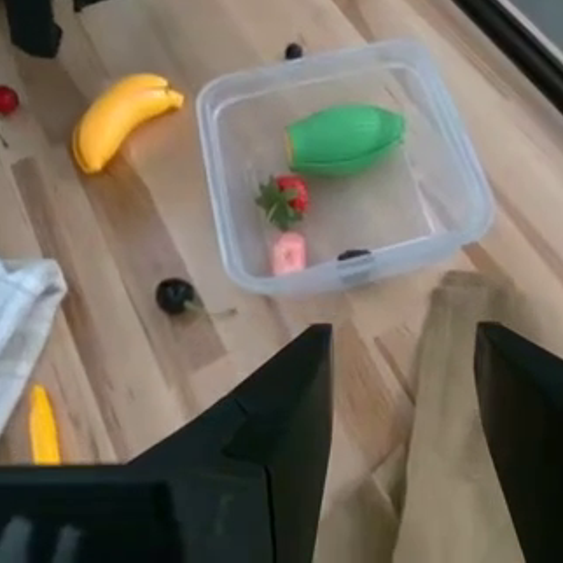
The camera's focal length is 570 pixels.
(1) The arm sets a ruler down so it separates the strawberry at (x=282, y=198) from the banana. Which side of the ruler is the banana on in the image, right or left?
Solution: left
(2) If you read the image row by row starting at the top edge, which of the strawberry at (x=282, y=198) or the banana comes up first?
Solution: the banana
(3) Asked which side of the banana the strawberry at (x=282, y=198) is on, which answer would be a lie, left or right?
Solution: left
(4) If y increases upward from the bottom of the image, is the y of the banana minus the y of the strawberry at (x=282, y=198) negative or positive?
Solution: positive
